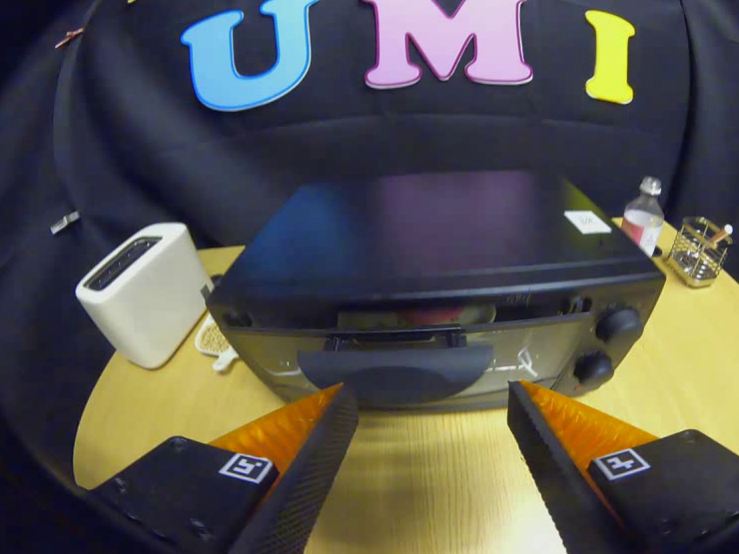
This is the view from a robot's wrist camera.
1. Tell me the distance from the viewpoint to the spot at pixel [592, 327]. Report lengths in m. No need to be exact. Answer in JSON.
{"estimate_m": 0.19}
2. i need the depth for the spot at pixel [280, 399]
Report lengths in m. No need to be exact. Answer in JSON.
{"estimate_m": 0.33}
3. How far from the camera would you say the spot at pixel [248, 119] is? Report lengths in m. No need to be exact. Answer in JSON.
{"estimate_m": 0.65}
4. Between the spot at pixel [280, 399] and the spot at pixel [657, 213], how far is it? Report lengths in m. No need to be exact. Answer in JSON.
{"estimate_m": 0.59}
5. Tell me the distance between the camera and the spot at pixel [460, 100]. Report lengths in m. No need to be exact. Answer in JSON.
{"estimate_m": 0.61}
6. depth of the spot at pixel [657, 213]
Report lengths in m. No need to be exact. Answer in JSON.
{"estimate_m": 0.34}
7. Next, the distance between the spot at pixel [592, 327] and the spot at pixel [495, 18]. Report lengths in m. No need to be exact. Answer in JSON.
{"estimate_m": 0.76}
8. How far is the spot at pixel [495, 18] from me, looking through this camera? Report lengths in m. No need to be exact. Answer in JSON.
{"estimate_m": 0.46}
